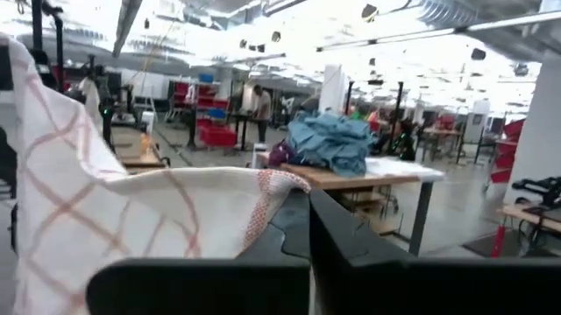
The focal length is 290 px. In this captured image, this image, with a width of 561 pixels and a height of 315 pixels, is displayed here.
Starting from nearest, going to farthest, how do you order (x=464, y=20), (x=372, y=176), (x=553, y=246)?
(x=372, y=176) < (x=553, y=246) < (x=464, y=20)

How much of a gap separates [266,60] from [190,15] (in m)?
1.569

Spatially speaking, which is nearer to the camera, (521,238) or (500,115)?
(521,238)

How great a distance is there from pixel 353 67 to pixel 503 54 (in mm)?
2396

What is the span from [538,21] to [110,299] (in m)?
3.702

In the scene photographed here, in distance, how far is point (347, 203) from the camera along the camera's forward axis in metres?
2.458

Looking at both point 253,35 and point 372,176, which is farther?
point 253,35

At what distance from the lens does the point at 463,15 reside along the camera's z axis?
3.811m

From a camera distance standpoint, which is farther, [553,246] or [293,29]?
[293,29]

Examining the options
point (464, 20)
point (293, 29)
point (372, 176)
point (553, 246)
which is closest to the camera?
point (372, 176)

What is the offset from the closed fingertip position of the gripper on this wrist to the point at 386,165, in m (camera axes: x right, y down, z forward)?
(0.767, 0.047, 1.942)

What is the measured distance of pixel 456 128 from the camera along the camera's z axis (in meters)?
4.985

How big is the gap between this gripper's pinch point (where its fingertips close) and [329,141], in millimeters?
1702

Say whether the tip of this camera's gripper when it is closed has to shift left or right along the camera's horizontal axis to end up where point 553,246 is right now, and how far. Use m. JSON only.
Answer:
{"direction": "right", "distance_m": 2.203}

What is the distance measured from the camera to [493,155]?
197.72 inches

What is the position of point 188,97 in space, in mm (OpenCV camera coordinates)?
(-1519, -994, 4755)

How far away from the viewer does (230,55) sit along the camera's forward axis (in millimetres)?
5207

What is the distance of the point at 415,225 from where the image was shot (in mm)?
2296

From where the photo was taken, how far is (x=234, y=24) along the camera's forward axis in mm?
5137

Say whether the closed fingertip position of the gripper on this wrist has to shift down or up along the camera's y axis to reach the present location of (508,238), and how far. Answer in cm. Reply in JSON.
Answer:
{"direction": "down", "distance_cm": 70.0}

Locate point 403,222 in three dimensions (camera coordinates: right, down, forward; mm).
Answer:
(1195, 631, 2700)

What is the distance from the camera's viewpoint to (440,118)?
4.985 meters

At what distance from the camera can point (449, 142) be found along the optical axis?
5032mm

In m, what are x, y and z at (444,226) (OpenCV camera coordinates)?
(2.212, 0.926, 3.748)

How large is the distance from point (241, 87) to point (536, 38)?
4.476 meters

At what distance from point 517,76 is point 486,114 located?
2.399 feet

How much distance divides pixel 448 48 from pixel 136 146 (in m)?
4.953
